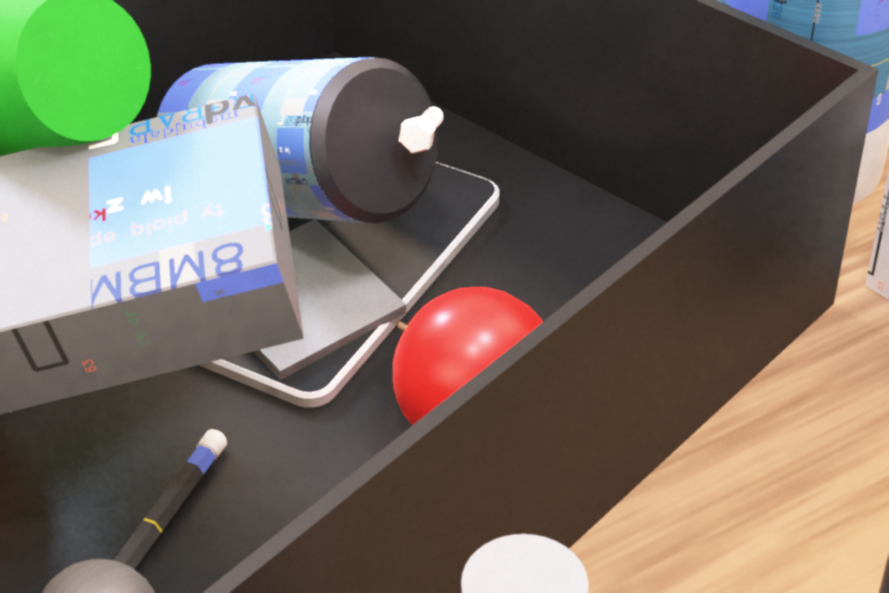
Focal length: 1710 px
Input: Taking 130 centimetres as the threshold, is the spot at pixel column 256, row 250 beyond it from the camera? Format: JSON
Output: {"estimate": false}
Input: From the camera, how far is the bolt at column 420, row 130, in centimeters? Format: JSON
Output: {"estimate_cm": 67.1}
Input: Quick one: depth of the can at column 328, row 131, in centimeters? Format: JSON
Output: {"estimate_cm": 66.4}
